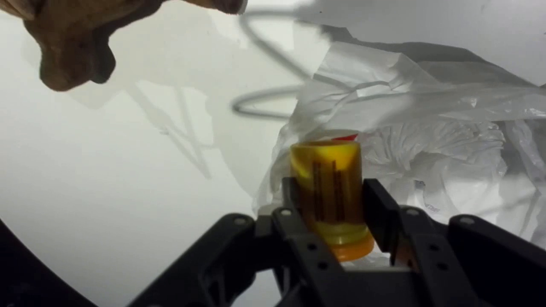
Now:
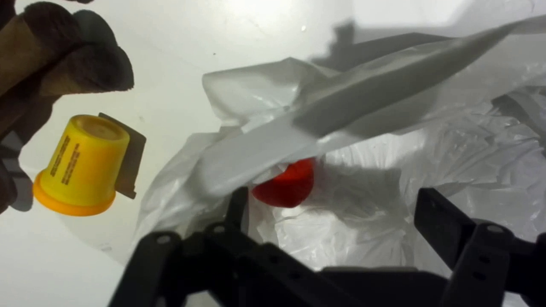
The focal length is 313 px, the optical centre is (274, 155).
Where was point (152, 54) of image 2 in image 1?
out of view
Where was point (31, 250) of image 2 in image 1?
[88, 117]
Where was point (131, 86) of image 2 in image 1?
[242, 13]
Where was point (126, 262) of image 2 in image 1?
[174, 147]
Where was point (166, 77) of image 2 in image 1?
[272, 17]
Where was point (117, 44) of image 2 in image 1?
out of view
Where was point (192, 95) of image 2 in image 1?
[287, 37]
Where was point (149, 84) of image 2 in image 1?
[255, 17]
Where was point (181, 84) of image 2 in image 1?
[282, 26]
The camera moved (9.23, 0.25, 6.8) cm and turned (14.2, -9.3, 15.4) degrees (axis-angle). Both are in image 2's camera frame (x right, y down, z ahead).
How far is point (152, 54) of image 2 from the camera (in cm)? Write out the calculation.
In image 1: out of view, so can't triangulate
Depth ≈ 20.5 cm
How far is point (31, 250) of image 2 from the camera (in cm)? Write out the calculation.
In image 1: (88, 117)
Lens distortion: small
With the camera's turn undone = (88, 117) rotated by (-14.2, 9.3, -15.4) degrees = (155, 236)
Disparity in x = 155 - 31 = 124 px
Pixels from centre = 155 - 274 = -119 px
Depth = (focal length · move right - pixels from centre · move ahead) / disparity = (313 · 9.23 - (-119) · 6.8) / 124 = (2888.99 - (-809.2)) / 124 = 3698.19 / 124 = 29.8 cm
